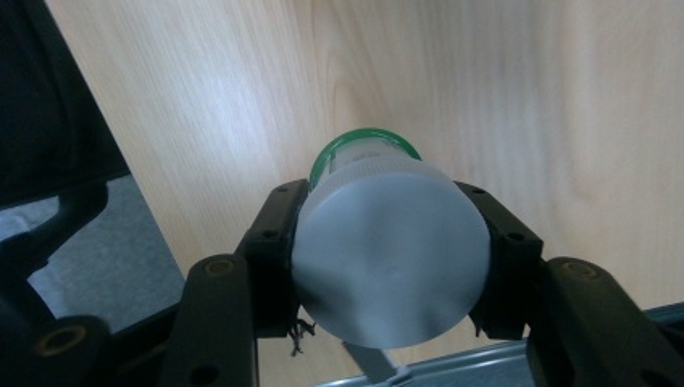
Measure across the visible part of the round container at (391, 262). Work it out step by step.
Real span ≈ 4.4 cm
Edges: (316, 323), (444, 175)
Span in pixels = √((444 − 316)² + (323 − 175)²) = 196 px
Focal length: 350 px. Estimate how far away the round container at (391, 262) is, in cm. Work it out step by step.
Depth = focal length × real span / span in pixels = 350 × 4.4 / 196 = 7.9 cm
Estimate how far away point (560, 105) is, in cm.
18.8
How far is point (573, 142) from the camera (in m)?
0.195
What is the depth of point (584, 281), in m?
0.066
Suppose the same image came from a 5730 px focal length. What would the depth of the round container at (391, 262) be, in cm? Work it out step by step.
Depth = focal length × real span / span in pixels = 5730 × 4.4 / 196 = 128.6 cm
